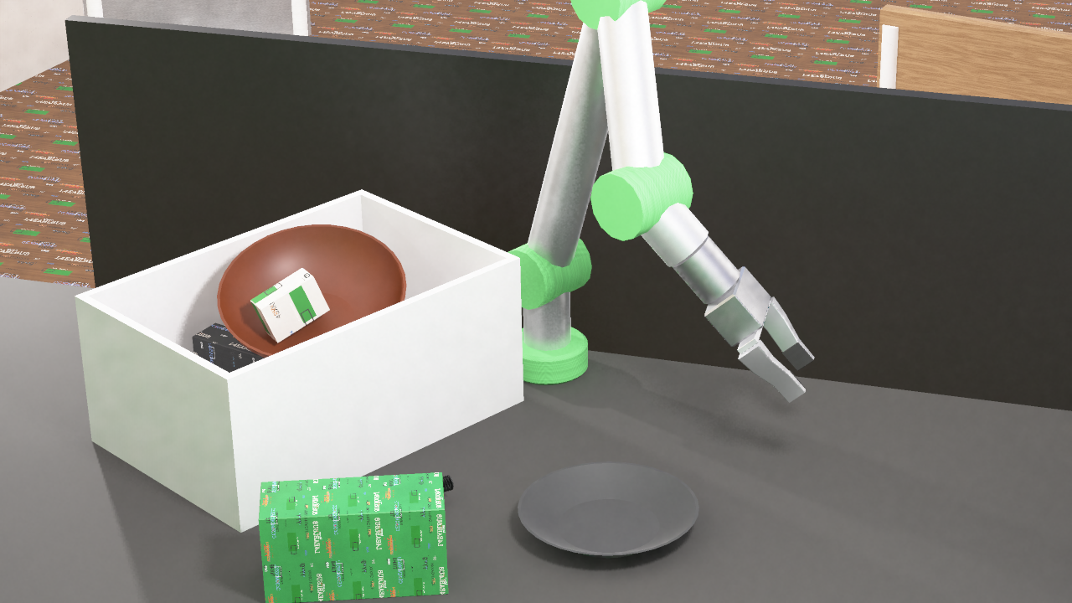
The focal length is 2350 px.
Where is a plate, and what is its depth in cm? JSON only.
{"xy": [608, 508], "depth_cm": 232.3}
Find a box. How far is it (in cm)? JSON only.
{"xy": [353, 538], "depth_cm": 216.3}
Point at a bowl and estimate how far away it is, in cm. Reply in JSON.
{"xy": [336, 269], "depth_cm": 249.9}
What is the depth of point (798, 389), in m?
2.297
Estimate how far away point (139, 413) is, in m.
2.379
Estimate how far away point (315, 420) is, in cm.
232.7
